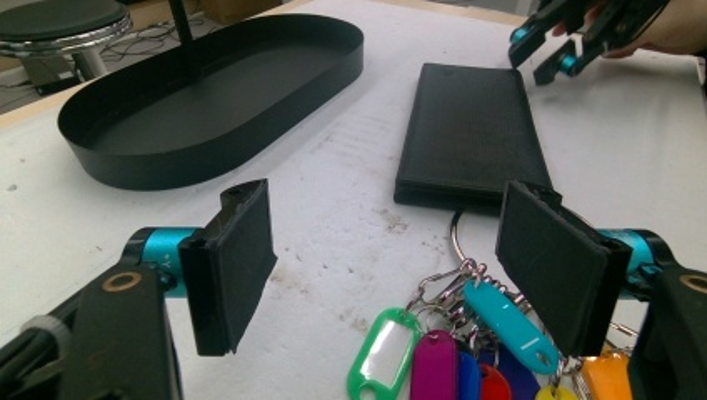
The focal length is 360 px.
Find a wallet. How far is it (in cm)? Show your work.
Location: (472, 145)
Edge pixels: (407, 133), (538, 144)
Apparent size = sqrt((538 - 407)**2 + (144 - 133)**2) = 131 px
Physical size ~ 9.5 cm
Distance from the camera = focal length * physical size / apparent size = 360 * 9.5 / 131 = 26.1 cm
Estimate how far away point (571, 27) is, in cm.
34.8
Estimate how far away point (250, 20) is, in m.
0.413
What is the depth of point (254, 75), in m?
0.375
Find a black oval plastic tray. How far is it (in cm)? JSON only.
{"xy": [170, 120], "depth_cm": 31.0}
